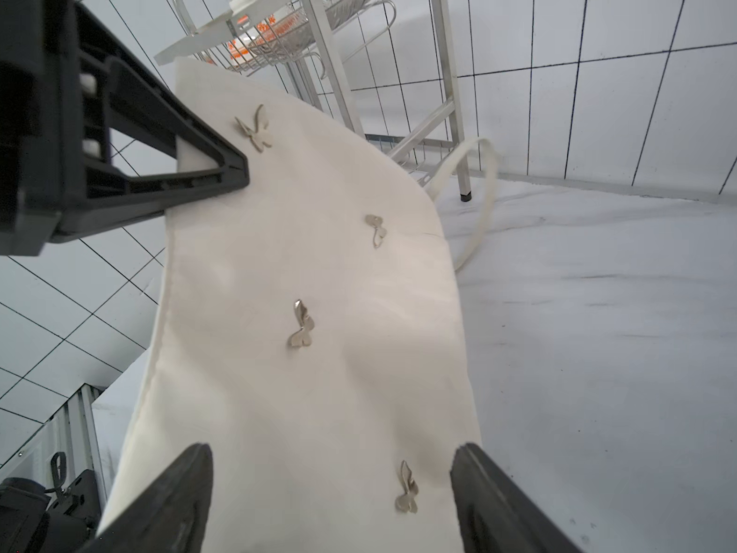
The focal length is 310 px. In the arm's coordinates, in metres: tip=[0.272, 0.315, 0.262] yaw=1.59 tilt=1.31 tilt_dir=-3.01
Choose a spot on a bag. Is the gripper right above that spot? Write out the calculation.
Bag: at (293, 246)
Going straight down, the gripper lands: below the image
Error right in the image ≈ -0.025 m
Error up in the image ≈ 0.109 m
Image right, in the arm's axes = (cos(yaw), sin(yaw)) = (cos(1.59), sin(1.59)) = (-0.019, 1.000)
Image up, in the arm's axes = (-sin(yaw), cos(yaw)) = (-1.000, -0.019)
Move = error right * image right + error up * image up = -0.025 * (-0.019, 1.000) + 0.109 * (-1.000, -0.019) = (-0.109, -0.027) m
New position = tip + move = (0.272, 0.315) + (-0.109, -0.027) = (0.163, 0.288) m
Distance to move = sqrt((-0.109)^2 + (-0.027)^2) = 0.112 m
Lined up (within 0.02 m)? 0.112 >= 0.02, so no
